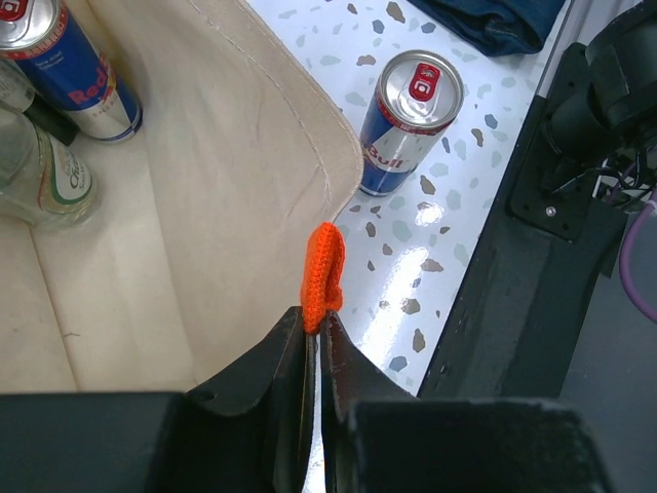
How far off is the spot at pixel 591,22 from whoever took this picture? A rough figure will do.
~418 mm.
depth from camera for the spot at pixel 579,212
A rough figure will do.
~367 mm.
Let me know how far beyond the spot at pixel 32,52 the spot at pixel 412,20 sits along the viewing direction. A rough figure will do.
~174 mm.
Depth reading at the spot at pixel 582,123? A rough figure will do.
~330 mm.
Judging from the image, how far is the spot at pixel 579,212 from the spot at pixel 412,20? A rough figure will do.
~248 mm.
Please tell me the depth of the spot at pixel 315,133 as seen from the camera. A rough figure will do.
~171 mm.
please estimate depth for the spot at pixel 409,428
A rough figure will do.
~38 mm.
